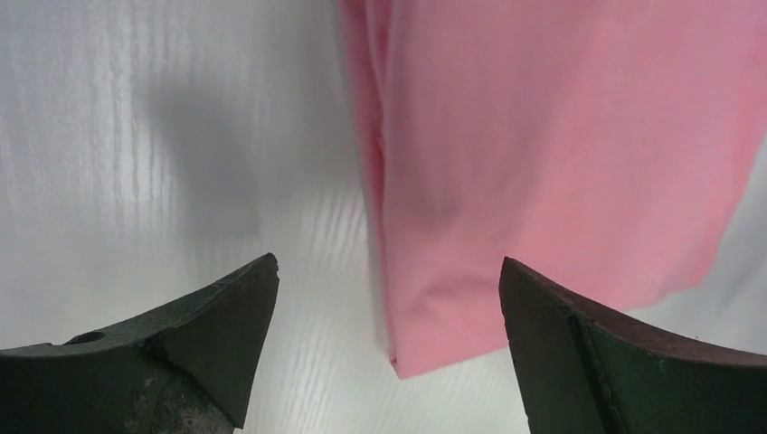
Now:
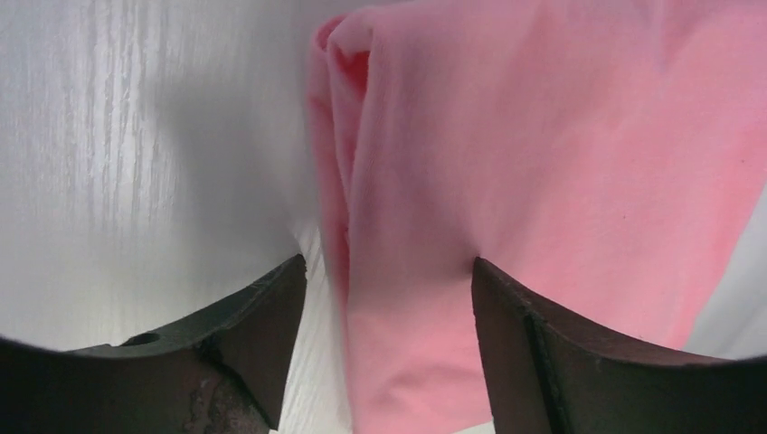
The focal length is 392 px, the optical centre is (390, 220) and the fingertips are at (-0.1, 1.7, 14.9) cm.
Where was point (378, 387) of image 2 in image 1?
[413, 296]
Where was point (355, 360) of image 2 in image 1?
[390, 269]
